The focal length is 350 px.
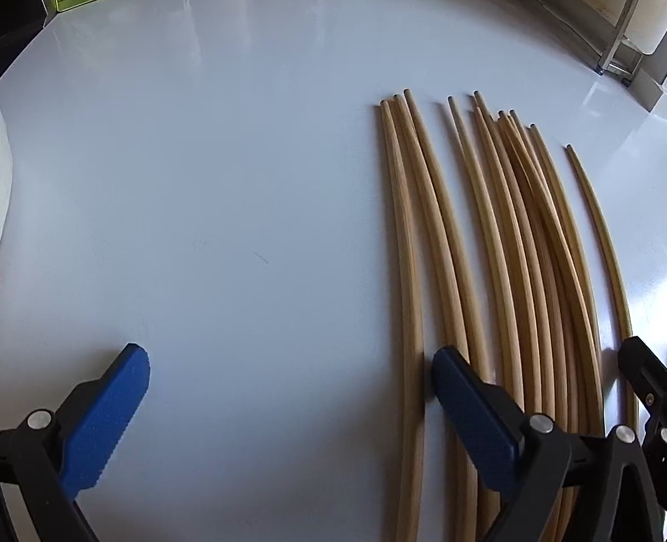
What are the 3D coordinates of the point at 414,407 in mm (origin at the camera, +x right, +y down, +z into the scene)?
(29, 47, 113)

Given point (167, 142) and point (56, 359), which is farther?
point (167, 142)

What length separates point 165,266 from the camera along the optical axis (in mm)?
126

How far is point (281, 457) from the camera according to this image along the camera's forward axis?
102 millimetres

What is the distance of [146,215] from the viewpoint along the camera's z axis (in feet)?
0.44

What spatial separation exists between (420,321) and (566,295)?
0.08 m

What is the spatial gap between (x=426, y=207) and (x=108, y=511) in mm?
176

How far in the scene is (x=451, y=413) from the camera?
3.93 inches

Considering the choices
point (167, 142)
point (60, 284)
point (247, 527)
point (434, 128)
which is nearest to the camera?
point (247, 527)

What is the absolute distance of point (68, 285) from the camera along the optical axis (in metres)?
0.12

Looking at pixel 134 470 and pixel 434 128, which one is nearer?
pixel 134 470

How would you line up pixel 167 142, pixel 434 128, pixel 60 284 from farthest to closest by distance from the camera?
pixel 434 128 → pixel 167 142 → pixel 60 284

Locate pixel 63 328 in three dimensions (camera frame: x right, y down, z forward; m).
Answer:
(-0.107, 0.026, 0.108)

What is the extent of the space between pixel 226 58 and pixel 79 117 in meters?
0.10

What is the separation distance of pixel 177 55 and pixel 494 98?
8.86 inches

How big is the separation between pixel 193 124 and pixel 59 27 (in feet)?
1.03

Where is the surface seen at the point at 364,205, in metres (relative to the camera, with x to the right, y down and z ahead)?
(0.014, -0.028, 0.149)

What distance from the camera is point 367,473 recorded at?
103 millimetres

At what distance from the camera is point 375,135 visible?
0.17 metres

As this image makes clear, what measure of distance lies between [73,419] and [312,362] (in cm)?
7.8

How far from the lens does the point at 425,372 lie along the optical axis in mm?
119

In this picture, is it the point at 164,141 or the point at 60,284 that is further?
the point at 164,141

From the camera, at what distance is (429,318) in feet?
0.42
